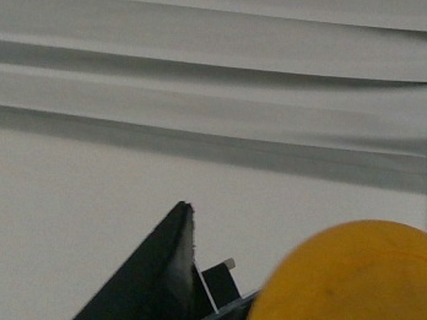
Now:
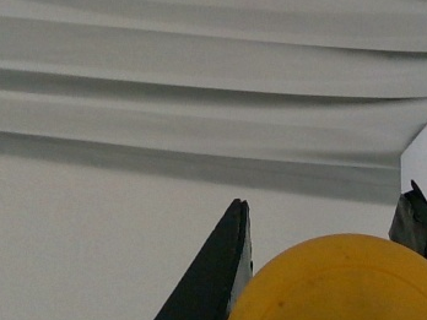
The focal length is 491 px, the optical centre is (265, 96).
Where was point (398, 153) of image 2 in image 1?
[426, 140]
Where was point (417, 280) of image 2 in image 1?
on the gripper
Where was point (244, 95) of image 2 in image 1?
[271, 75]
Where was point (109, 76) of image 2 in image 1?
[134, 54]
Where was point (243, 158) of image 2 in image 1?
[266, 142]
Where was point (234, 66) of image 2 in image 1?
[262, 46]
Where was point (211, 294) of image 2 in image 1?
on the gripper
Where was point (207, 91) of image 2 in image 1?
[233, 71]
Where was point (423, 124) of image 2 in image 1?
out of view
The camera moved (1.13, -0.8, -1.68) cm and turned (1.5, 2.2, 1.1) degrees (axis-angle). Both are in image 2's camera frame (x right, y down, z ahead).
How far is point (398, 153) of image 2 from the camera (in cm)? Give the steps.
In image 1: (426, 140)
Lens distortion: small
Without the rotation = (426, 140) rotated by (-1.5, -2.2, -1.1) degrees = (407, 150)
Shift in x = 407 − 398 = 9 px, too small to triangulate
Depth by eye ≈ 84.4 cm
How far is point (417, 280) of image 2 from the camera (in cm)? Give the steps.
In image 1: it moves with the camera, so can't triangulate
Depth by eye ≈ 6.7 cm
